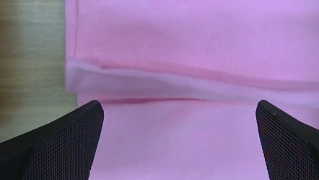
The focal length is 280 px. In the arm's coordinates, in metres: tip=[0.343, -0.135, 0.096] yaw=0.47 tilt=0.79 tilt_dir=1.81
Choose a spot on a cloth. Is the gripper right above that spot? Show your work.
Cloth: at (245, 32)
Spot straight below the gripper: (159, 84)
Offset right in the picture ~ 0.071 m
Offset up in the picture ~ 0.041 m
Picture right, in the arm's axes = (cos(yaw), sin(yaw)) = (cos(0.47), sin(0.47)) = (0.892, 0.453)
Picture up, in the arm's axes = (-sin(yaw), cos(yaw)) = (-0.453, 0.892)
Move = offset right * picture right + offset up * picture up = 0.071 * (0.892, 0.453) + 0.041 * (-0.453, 0.892) = (0.045, 0.069) m
Target = tip + move = (0.343, -0.135) + (0.045, 0.069) = (0.388, -0.066) m
Length of the move = sqrt(0.045**2 + 0.069**2) = 0.082 m
Lined up (within 0.02 m)? 0.082 >= 0.02, so no
